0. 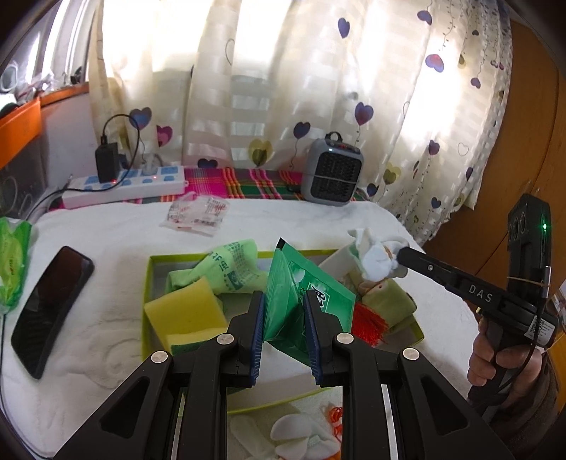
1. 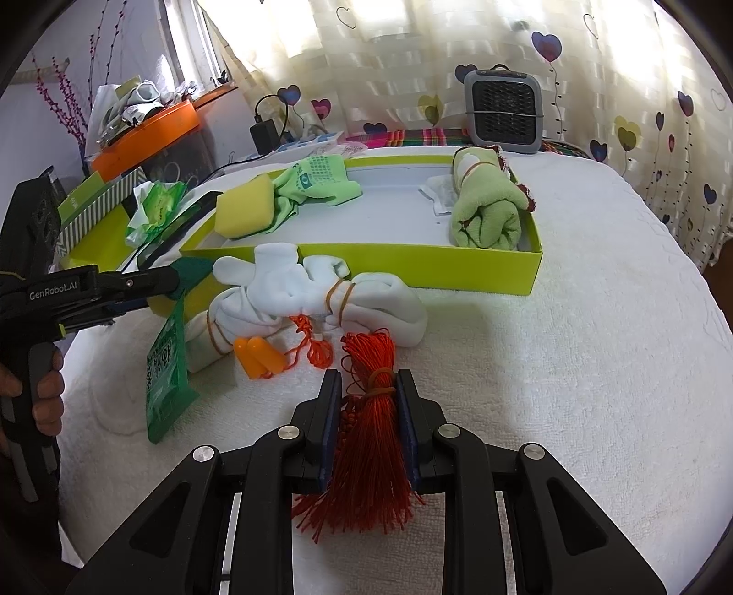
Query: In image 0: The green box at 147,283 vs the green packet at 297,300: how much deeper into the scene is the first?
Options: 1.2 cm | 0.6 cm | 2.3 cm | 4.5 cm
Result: 4.5 cm
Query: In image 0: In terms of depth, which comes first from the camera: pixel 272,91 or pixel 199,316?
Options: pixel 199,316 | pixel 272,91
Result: pixel 199,316
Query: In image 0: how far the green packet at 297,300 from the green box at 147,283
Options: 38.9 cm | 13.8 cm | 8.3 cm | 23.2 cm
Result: 13.8 cm
